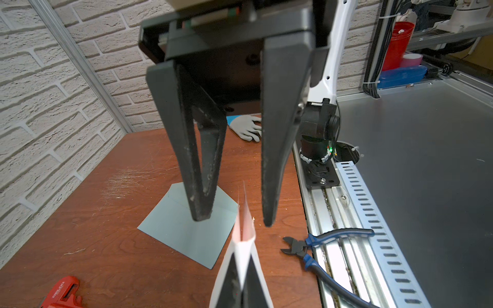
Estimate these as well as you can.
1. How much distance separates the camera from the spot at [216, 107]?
Around 129mm
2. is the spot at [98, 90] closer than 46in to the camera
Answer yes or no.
Yes
